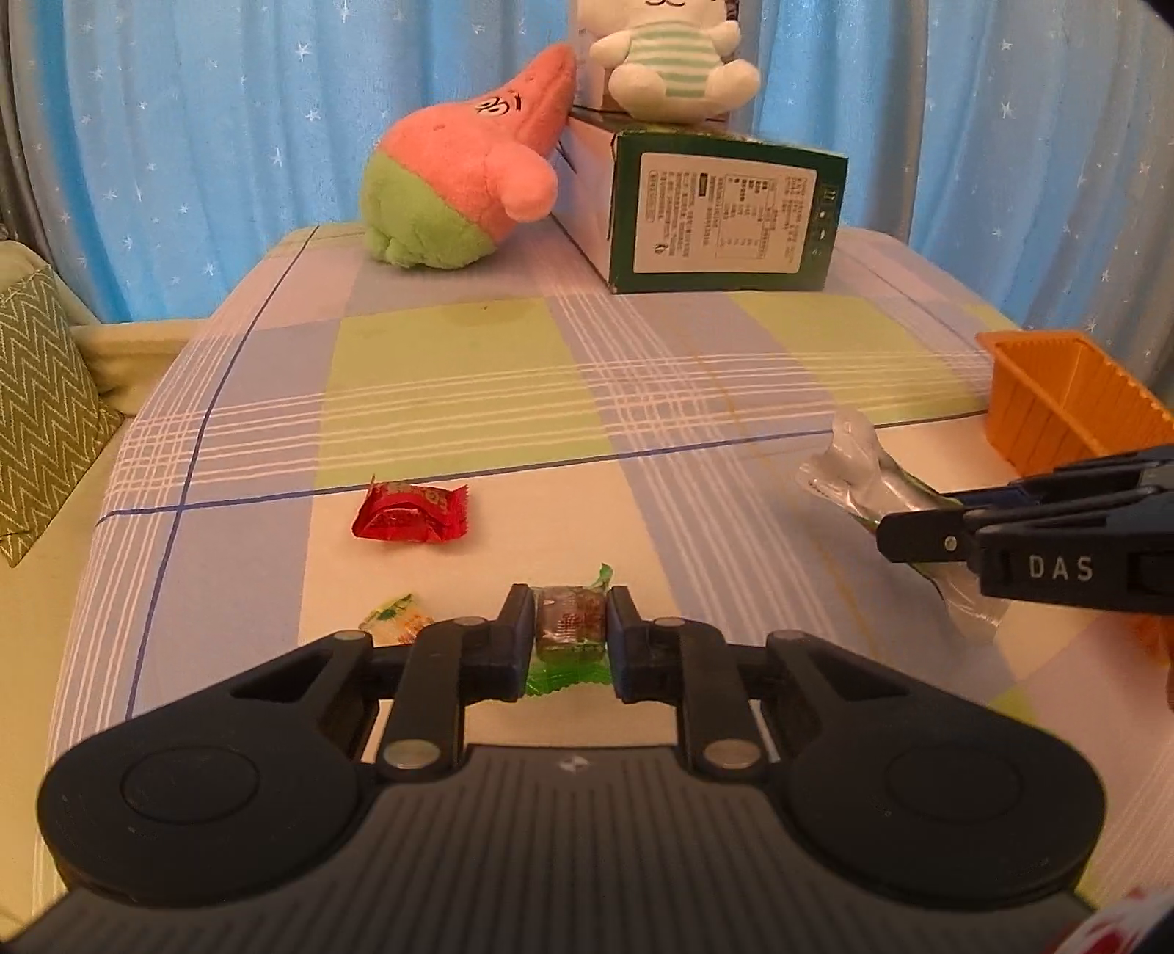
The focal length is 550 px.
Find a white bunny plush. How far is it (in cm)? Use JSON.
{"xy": [662, 51], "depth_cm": 31.2}
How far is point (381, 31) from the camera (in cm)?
51.6
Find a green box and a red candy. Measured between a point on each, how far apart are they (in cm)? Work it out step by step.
Green box: at (662, 207), depth ≈ 36.2 cm
Red candy: at (397, 511), depth ≈ 21.3 cm
Difference in the image plane ≈ 24.5 cm
Depth difference = 36.2 - 21.3 = 14.9 cm
Total distance = √(difference in the image plane² + depth difference²) = √(24.5² + 14.9²) = 28.7 cm
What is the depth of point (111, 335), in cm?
73.6
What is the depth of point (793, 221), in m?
0.39
